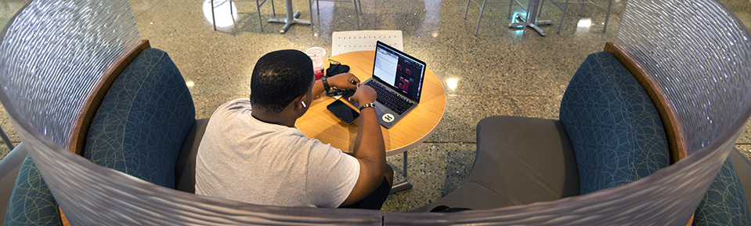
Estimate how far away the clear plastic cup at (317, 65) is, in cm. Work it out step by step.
Endpoints: (312, 47), (323, 76)
True size ≈ 16.3 cm
Apparent size = sqrt((323 - 312)^2 + (76 - 47)^2) = 31 px
Focal length ≈ 390 px
Distance = focal length * true size / apparent size = 390 * 16.3 / 31 = 205.1 cm
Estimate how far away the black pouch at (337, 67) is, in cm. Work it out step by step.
Endpoints: (326, 69), (350, 69)
True size ≈ 13.1 cm
Apparent size = 350 - 326 = 24 px
Distance = focal length * true size / apparent size = 390 * 13.1 / 24 = 212.9 cm
